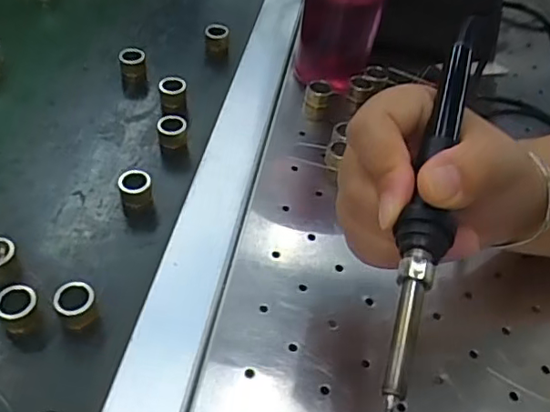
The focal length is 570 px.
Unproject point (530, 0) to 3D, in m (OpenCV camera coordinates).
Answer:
(0.258, -0.208, 0.573)

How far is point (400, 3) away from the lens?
1.604ft

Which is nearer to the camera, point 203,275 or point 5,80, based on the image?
point 203,275

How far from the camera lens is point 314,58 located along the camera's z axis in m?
0.520

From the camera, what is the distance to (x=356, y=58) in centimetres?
52.5

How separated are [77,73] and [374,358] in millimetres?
345

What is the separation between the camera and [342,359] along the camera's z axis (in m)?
0.307

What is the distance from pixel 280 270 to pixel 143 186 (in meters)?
0.102

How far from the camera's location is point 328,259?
35.2cm

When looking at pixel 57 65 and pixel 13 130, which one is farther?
pixel 57 65

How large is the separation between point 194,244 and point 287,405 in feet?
0.369

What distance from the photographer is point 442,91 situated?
0.866 feet

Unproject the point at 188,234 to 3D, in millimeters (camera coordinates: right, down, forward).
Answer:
(-54, 18, 357)

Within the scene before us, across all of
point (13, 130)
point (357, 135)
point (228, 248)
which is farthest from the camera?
point (13, 130)

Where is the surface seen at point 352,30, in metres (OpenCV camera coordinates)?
(0.071, -0.160, 0.512)

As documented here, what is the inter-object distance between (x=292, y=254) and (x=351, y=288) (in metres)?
0.041

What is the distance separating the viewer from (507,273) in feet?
1.178

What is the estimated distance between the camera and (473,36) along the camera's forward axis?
0.287 meters

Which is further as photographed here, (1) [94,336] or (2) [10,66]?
(2) [10,66]

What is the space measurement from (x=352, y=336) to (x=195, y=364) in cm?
8.8

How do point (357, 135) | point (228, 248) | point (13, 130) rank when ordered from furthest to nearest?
point (13, 130) → point (228, 248) → point (357, 135)

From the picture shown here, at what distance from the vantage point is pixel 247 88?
47.6 cm

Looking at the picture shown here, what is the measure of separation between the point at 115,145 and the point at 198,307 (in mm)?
157
